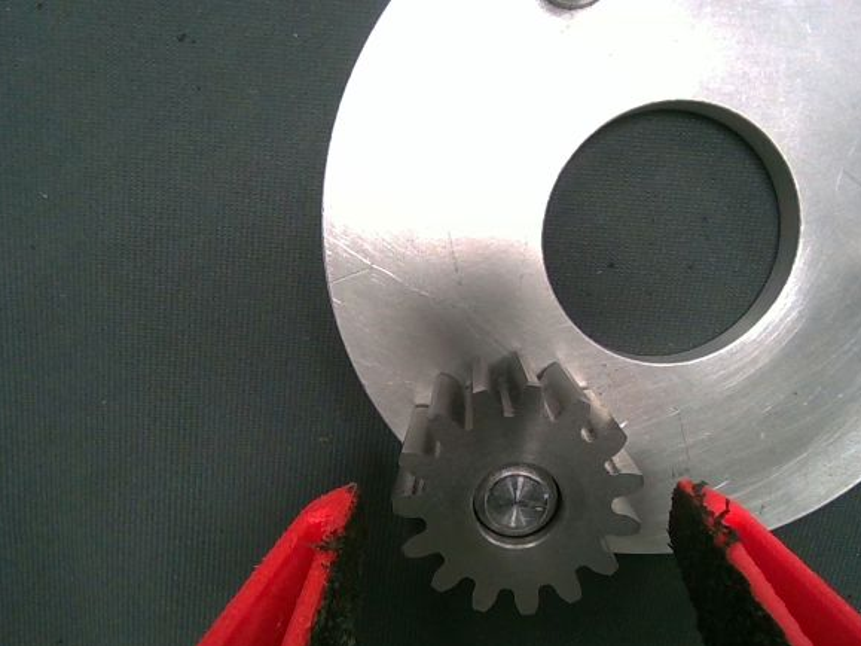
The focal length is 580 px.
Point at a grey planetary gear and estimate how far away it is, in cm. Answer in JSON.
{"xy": [515, 497], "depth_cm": 9.4}
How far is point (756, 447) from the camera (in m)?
0.12
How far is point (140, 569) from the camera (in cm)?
13.5
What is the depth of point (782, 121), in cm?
10.7
